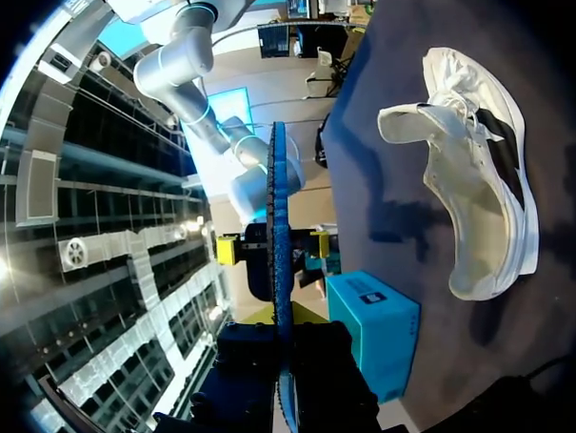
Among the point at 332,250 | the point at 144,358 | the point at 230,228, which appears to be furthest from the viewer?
the point at 144,358

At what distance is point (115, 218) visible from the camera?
302.2cm

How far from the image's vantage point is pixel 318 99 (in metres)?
2.049

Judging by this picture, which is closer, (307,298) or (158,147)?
(307,298)

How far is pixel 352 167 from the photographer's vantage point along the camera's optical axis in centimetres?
65.3

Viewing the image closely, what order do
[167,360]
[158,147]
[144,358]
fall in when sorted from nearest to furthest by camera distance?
[144,358] < [167,360] < [158,147]

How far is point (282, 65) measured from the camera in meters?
2.027

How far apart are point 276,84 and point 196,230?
205.90 inches

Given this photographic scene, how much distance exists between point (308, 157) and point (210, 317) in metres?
5.771

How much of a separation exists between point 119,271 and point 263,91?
4.091m

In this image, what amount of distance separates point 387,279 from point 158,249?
199.15 inches

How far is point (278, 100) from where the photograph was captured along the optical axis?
6.806 ft

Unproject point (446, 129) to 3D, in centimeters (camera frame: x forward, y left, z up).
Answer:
(9.0, -10.1, 5.7)

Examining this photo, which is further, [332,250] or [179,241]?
[179,241]

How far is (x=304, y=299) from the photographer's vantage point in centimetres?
259.7

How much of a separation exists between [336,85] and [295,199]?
1428mm

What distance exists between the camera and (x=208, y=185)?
2.036 metres

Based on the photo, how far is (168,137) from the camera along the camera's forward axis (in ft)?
15.941

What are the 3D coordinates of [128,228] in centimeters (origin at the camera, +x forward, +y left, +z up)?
(335.8, 346.8, -21.4)

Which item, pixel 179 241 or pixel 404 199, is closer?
pixel 404 199

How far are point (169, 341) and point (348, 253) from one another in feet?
15.811

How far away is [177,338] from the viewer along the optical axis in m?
3.816

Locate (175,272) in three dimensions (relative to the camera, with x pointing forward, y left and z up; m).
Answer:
(4.640, 3.005, -1.460)
